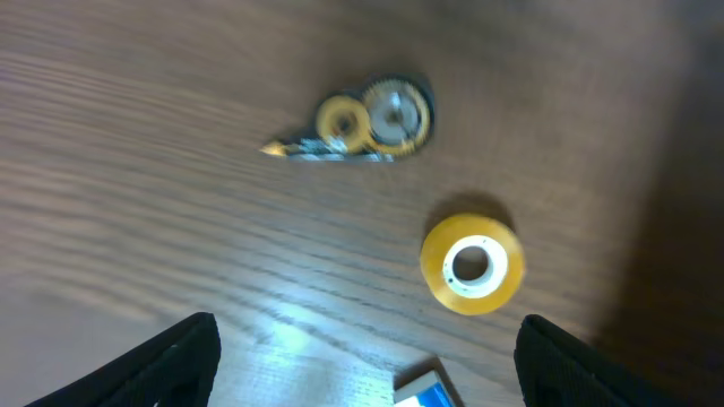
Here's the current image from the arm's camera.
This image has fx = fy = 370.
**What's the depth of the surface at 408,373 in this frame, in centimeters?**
23.1

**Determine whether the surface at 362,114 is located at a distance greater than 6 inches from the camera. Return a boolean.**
true

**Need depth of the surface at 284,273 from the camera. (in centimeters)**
22.3

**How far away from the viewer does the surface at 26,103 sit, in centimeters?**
21.1

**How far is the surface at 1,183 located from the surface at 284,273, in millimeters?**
175

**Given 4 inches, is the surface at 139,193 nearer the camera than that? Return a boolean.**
false

